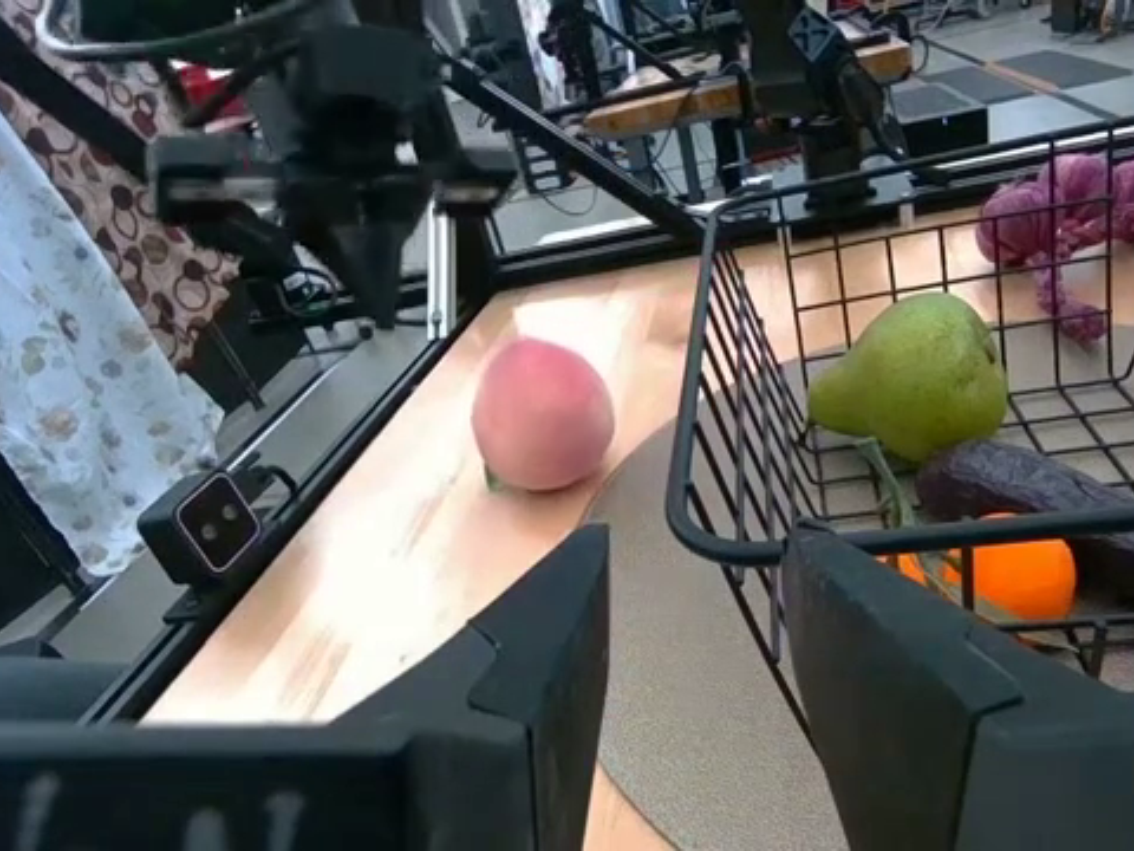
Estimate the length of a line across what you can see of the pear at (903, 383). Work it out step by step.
Actual size ≈ 9.0 cm
Opposite edges: (811, 418), (995, 349)
Size in pixels = √((995 - 811)² + (418 - 349)²) = 197 px
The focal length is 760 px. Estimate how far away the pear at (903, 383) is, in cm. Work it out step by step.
Distance from the camera = focal length × actual size / size in pixels = 760 × 9.0 / 197 = 34.7 cm
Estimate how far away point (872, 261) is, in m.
0.608
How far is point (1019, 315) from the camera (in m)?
0.470
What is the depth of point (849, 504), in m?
0.355
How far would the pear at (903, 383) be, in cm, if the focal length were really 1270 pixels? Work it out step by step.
Distance from the camera = focal length × actual size / size in pixels = 1270 × 9.0 / 197 = 58.0 cm
